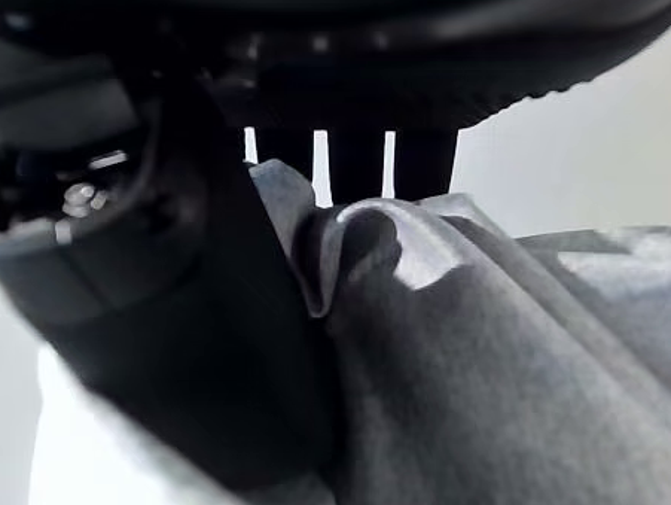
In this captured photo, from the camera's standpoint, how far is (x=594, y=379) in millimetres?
79

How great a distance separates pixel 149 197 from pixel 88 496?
0.042 metres

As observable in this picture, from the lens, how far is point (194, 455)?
72 millimetres

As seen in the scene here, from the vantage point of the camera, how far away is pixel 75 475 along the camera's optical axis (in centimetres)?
6.2

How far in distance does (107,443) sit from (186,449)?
13 millimetres

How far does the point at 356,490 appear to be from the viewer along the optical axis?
78 mm

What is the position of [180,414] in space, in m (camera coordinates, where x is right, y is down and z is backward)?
(-0.024, 0.025, -0.069)

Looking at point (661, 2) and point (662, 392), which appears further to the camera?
point (662, 392)

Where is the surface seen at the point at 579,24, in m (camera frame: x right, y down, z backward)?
(0.034, -0.032, -0.064)

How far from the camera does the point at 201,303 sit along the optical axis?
60 millimetres

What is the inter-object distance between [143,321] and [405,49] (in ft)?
0.168

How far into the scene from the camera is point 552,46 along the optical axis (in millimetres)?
65

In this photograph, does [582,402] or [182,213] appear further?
[582,402]

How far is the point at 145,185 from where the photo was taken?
0.053 meters

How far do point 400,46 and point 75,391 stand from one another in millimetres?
67

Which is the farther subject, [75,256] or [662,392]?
[662,392]

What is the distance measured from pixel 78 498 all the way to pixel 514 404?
2.73 inches

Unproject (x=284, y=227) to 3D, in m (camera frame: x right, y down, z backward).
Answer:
(-0.010, -0.005, -0.088)

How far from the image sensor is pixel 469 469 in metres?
0.076

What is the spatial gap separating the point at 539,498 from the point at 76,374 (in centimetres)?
7.4

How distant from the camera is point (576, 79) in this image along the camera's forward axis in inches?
2.94
